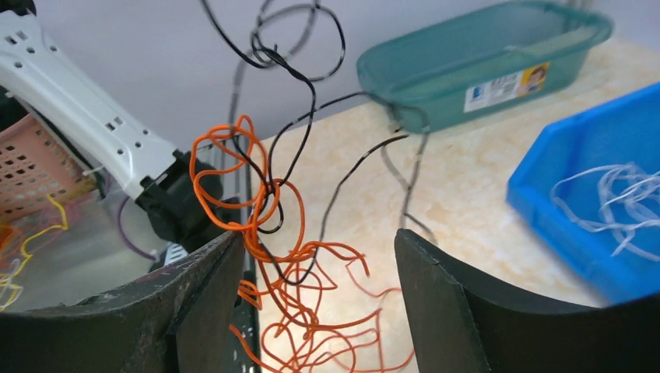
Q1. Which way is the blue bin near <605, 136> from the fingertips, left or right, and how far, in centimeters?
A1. I'd say 28.3cm right.

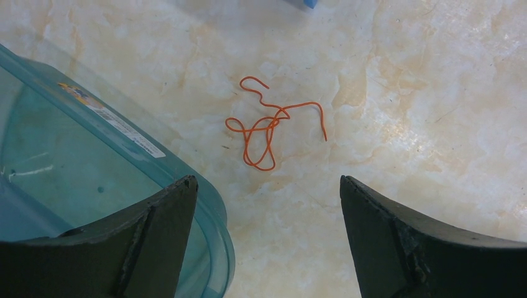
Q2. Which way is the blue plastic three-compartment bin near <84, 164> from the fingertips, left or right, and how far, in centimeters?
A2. I'd say 22.3cm left.

